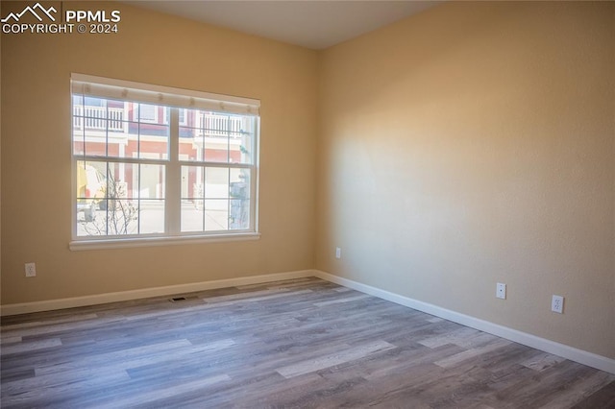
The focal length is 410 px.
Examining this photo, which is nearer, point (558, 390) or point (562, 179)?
point (558, 390)

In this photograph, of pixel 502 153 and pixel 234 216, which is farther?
pixel 234 216

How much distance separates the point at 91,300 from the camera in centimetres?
375

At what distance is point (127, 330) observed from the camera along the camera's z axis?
3.13 m

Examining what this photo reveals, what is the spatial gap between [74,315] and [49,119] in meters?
1.67

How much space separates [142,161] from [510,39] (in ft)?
11.1

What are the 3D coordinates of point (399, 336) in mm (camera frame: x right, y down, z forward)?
(702, 1010, 3156)

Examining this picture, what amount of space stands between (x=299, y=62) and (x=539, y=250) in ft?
10.9

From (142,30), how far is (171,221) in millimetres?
1847

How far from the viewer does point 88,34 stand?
364 cm

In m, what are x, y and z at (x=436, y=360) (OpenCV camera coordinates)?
(0.86, 1.03, 2.73)

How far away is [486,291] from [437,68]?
196 cm

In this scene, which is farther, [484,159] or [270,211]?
[270,211]

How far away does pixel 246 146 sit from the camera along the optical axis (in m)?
4.71

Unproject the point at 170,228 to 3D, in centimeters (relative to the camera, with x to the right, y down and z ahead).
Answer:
(-140, 25, 421)

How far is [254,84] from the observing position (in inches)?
181

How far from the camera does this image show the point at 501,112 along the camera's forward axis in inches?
125

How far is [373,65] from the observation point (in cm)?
432

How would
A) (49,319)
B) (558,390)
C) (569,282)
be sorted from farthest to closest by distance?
(49,319), (569,282), (558,390)

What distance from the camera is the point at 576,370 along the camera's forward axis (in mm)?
2645

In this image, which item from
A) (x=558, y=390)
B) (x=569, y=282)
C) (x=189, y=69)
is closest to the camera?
(x=558, y=390)

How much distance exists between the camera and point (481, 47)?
10.9 feet

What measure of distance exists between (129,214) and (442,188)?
9.67 feet
